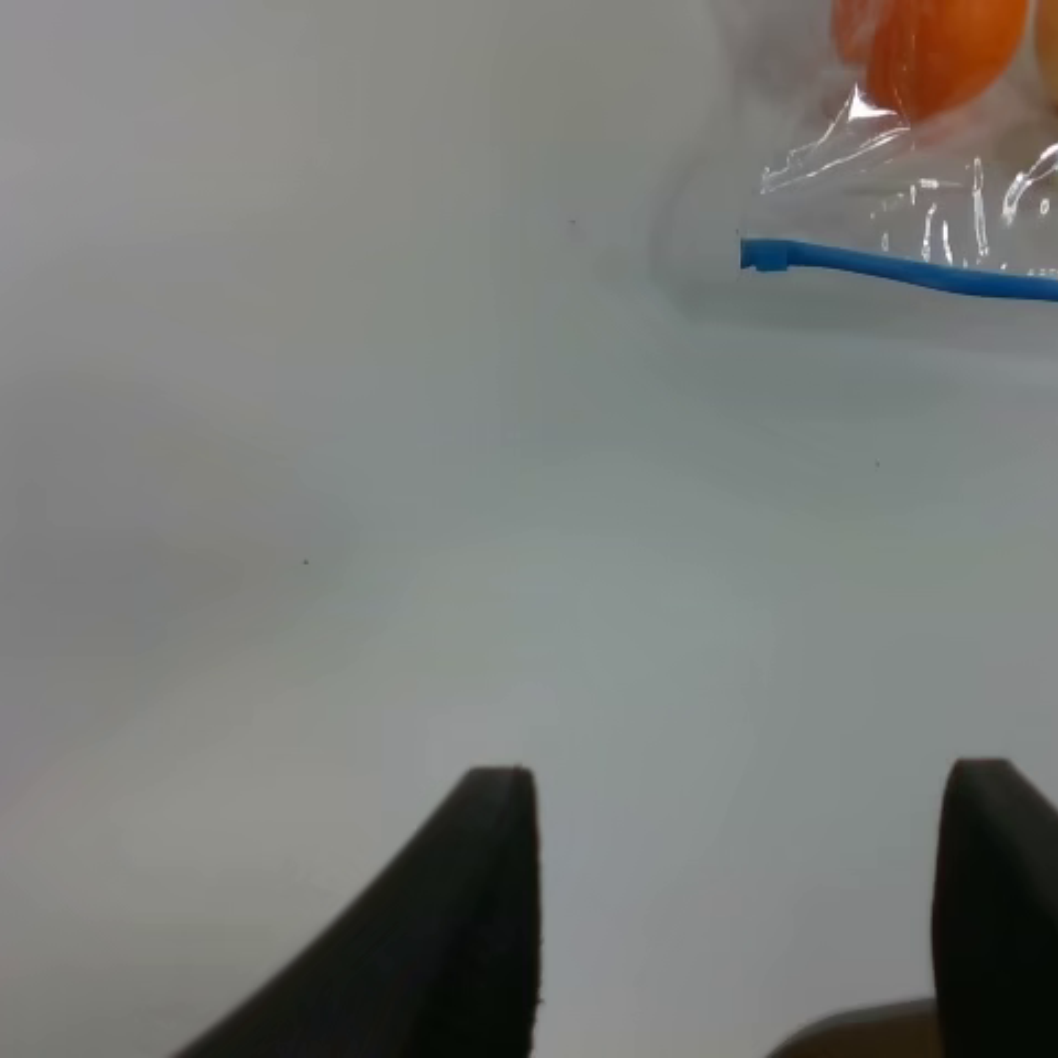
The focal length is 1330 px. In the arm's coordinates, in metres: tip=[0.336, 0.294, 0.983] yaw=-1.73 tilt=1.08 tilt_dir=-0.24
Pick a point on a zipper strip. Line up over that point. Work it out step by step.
Zipper strip: pixel (1052, 294)
Where the gripper would land: below the picture
Offset right in the picture ≈ 0.160 m
Offset up in the picture ≈ 0.335 m
Picture right, in the arm's axes = (cos(yaw), sin(yaw)) = (cos(-1.73), sin(-1.73)) = (-0.159, -0.987)
Picture up, in the arm's axes = (-sin(yaw), cos(yaw)) = (0.987, -0.159)
Move = offset right · picture right + offset up · picture up = 0.160 · (-0.159, -0.987) + 0.335 · (0.987, -0.159) = (0.305, -0.211) m
Target = tip + move = (0.336, 0.294) + (0.305, -0.211) = (0.641, 0.083) m
Distance to move = √(0.305² + (-0.211)²) = 0.371 m
Lined up already (within 0.02 m)? 0.371 ≥ 0.02, so no
